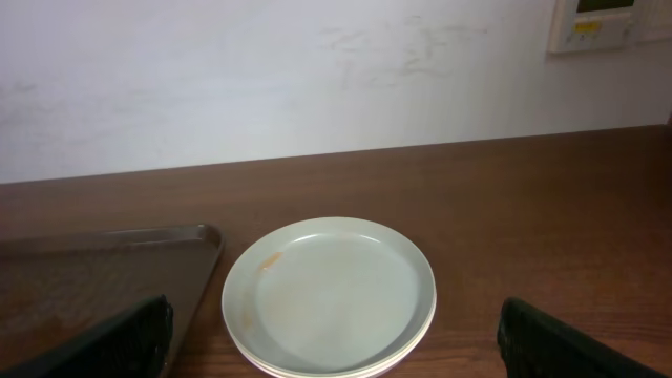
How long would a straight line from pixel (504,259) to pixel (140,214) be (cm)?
48.6
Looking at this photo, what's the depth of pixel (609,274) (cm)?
31.5
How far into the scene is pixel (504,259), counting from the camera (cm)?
34.6
